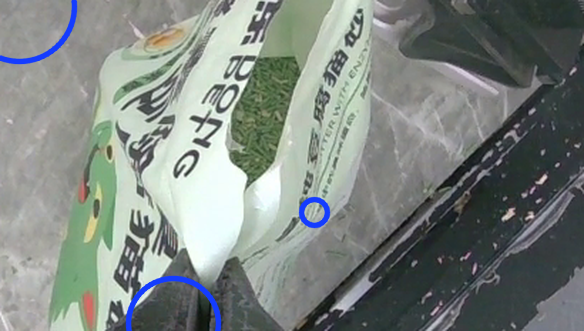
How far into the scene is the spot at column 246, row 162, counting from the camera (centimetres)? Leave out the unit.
15.2

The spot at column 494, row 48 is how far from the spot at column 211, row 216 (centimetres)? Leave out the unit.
19.1

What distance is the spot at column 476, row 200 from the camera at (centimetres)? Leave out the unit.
43.5

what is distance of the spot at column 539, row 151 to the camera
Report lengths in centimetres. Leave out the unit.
44.1

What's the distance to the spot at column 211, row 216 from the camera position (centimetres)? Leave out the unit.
13.7

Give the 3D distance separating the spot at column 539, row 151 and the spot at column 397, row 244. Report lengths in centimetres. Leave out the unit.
11.8

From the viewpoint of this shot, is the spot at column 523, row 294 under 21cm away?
no

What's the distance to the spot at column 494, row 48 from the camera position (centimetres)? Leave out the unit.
28.2

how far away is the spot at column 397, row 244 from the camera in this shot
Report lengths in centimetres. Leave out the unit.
42.8

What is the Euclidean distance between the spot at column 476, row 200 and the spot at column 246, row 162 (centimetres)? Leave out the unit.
31.5

